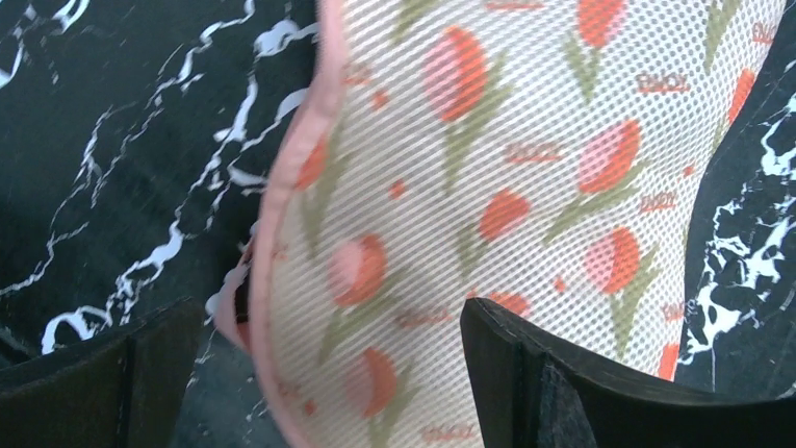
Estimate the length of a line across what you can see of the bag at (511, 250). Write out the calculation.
True size ≈ 17.8 cm
Opposite edges: (253, 250), (684, 250)
Apparent size = 684 − 253 = 431 px
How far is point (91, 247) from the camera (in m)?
0.207
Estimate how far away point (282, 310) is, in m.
0.175
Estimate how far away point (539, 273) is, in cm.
17.8
